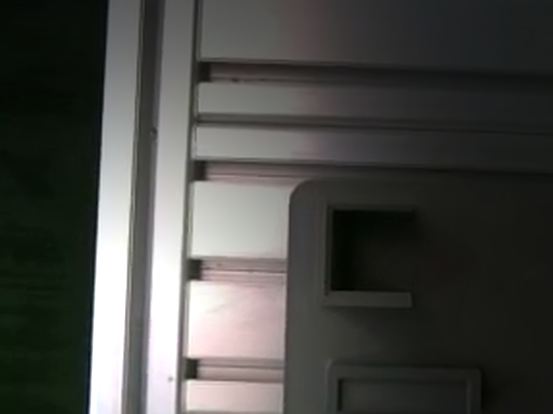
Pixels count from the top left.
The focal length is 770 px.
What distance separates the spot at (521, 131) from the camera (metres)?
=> 0.300
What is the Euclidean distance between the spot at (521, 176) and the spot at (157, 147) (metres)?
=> 0.149
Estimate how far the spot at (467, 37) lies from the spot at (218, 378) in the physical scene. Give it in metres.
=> 0.170
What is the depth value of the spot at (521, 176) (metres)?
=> 0.299
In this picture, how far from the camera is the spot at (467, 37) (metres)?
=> 0.305
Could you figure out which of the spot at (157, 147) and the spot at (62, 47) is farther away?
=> spot at (62, 47)
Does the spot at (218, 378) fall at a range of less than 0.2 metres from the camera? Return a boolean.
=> false
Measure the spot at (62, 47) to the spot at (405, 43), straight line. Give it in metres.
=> 1.007
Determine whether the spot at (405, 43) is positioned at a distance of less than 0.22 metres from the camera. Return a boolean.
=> false
